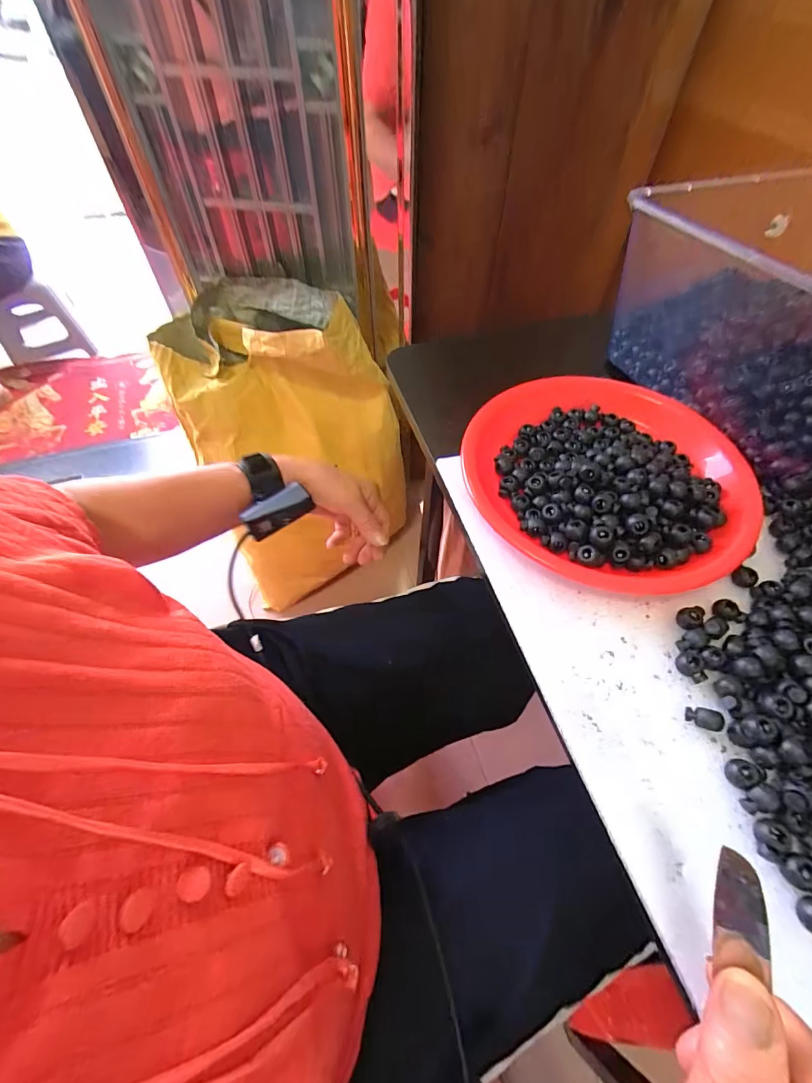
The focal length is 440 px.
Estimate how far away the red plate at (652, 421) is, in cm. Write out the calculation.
Edges: (463, 437), (760, 536)
Real size ~ 25.9 cm
Apparent size = sqrt((760 - 463)**2 + (536 - 437)**2) = 313 px
Distance from the camera = focal length * real size / apparent size = 440 * 25.9 / 313 = 36.4 cm
